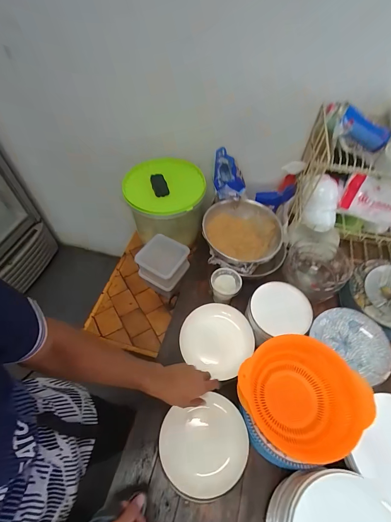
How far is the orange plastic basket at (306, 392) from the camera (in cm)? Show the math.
Opposite edges: (255, 350), (353, 449)
True size ≈ 30.4 cm
Size in pixels = sqrt((353 - 255)^2 + (449 - 350)^2) = 139 px
Focal length ≈ 260 px
Depth = focal length * true size / size in pixels = 260 * 30.4 / 139 = 56.9 cm
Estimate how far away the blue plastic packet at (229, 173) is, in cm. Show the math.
Opposite edges: (223, 146), (230, 198)
True size ≈ 17.6 cm
Size in pixels = sqrt((230 - 223)^2 + (198 - 146)^2) = 52 px
Depth = focal length * true size / size in pixels = 260 * 17.6 / 52 = 88.0 cm
